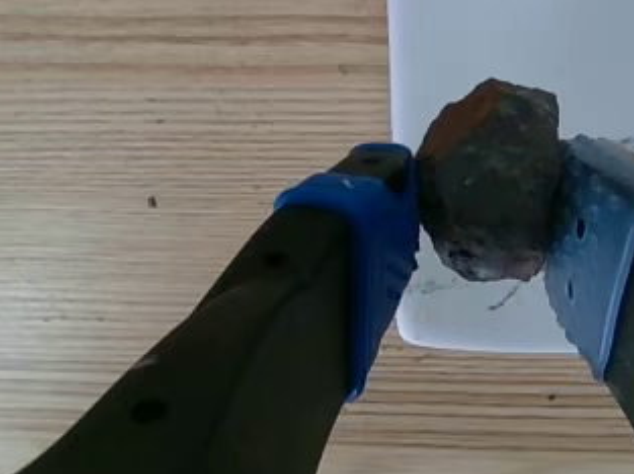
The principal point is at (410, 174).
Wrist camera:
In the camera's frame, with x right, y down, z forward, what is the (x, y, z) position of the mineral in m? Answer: (0.012, 0.001, 0.125)
